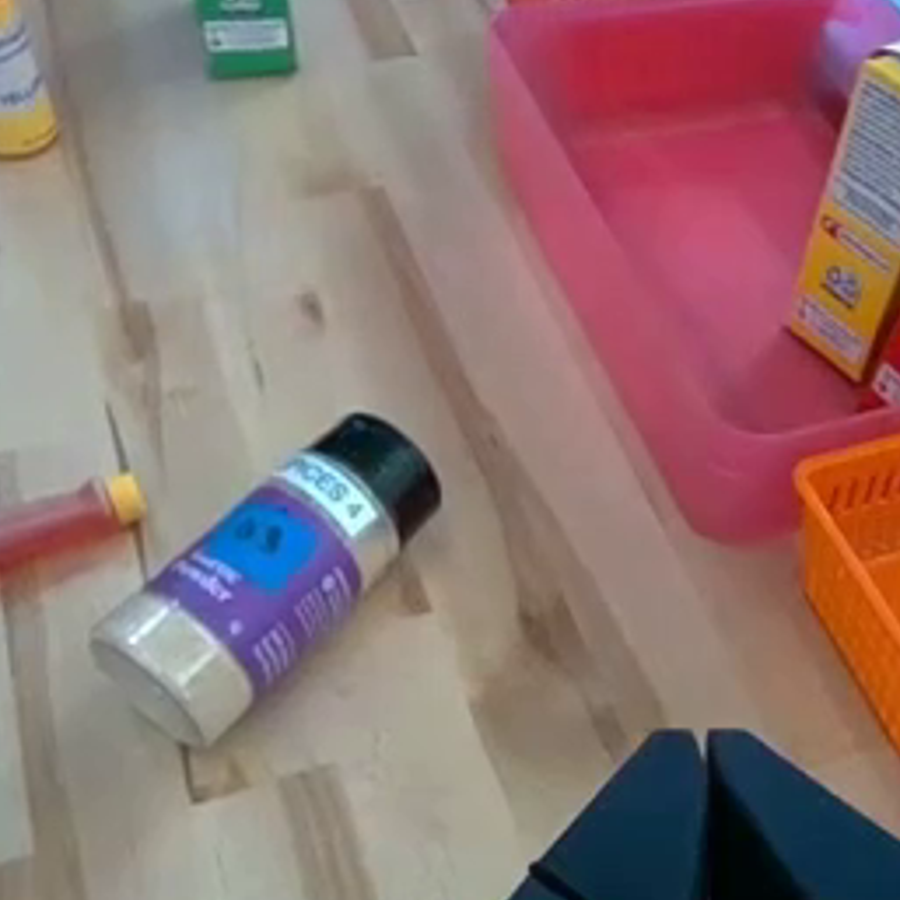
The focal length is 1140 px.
Query: If the purple-labelled jar were pushed to the right in the image, would it end up nearer the photo's centre?
Result: Yes.
Query: Pulling the purple-labelled jar toward the side edge of the photo it's closest to: left or right?
Result: Left.
